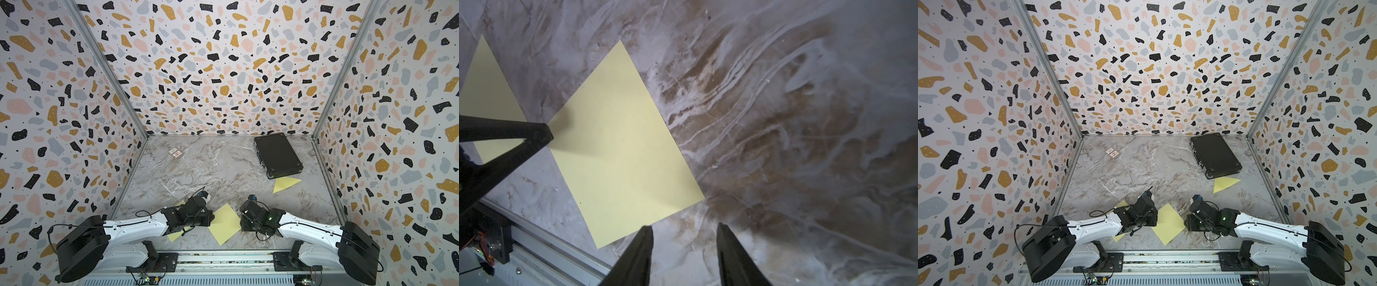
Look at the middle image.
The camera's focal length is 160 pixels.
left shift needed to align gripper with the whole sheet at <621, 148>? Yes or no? Yes
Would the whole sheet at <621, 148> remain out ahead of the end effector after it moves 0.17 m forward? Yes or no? No
